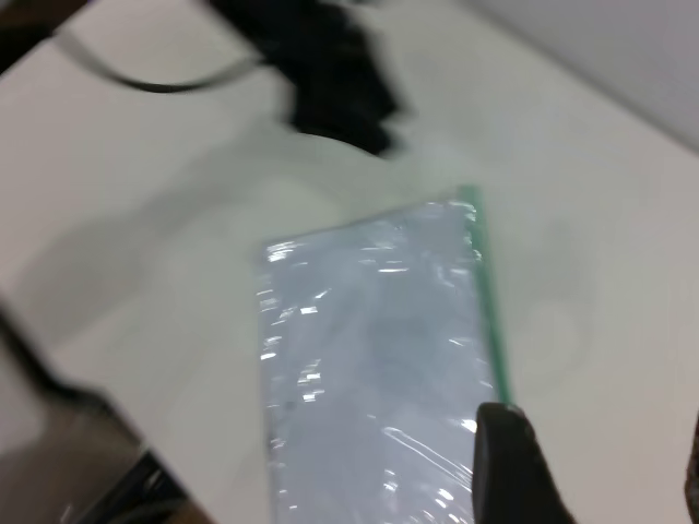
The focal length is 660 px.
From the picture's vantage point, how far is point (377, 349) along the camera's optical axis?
25.40 inches

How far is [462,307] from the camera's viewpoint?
25.32 inches

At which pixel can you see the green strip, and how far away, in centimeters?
(490, 316), 63.5 centimeters

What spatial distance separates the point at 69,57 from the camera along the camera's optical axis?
863mm

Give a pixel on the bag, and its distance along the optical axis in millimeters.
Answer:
(370, 350), 646 millimeters

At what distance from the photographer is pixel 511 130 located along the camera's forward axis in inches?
27.55

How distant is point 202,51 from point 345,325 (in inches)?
15.85

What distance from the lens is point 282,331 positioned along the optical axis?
2.202ft

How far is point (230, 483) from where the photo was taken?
62.9cm

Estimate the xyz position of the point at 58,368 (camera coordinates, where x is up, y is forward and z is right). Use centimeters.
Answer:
(-10.7, 70.8, -30.1)

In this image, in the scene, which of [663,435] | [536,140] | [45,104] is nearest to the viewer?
[663,435]

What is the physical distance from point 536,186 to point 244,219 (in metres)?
0.309

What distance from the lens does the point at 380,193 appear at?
703mm

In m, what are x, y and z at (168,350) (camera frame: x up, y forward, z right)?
(-0.086, 0.689, -0.181)

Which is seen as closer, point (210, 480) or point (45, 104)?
point (210, 480)

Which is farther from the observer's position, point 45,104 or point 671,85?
point 45,104

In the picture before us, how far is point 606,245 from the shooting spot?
0.636 meters

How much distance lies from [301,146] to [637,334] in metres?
0.393

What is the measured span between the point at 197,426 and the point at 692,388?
1.492 feet
